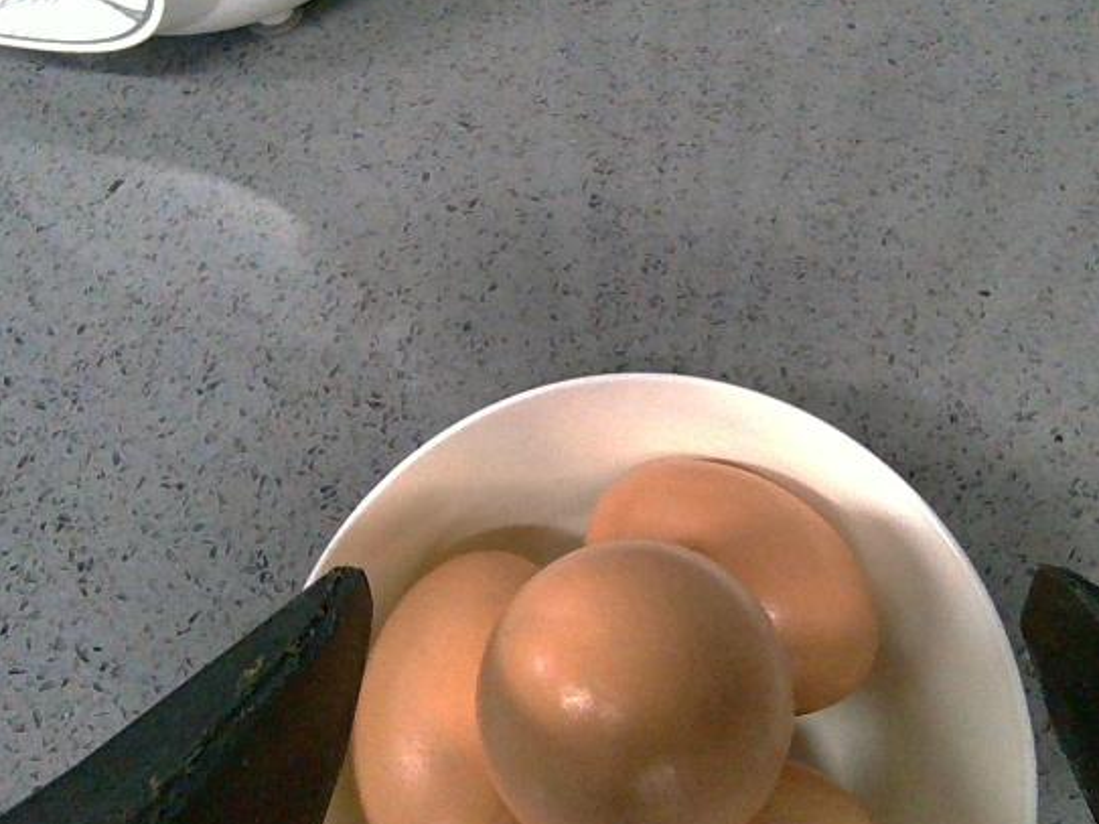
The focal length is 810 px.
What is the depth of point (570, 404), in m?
0.14
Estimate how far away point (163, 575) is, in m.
0.18
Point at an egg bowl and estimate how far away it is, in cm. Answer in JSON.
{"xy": [970, 774], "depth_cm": 11.9}
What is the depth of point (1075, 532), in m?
0.17
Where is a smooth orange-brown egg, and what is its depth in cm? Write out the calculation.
Position in the image: (718, 510)
Edges: (633, 470), (870, 663)
Apparent size = sqrt((870 - 633)^2 + (663 - 470)^2) = 306 px
Actual size: about 5.1 cm
Depth = focal length * actual size / apparent size = 810 * 5.1 / 306 = 13.5 cm
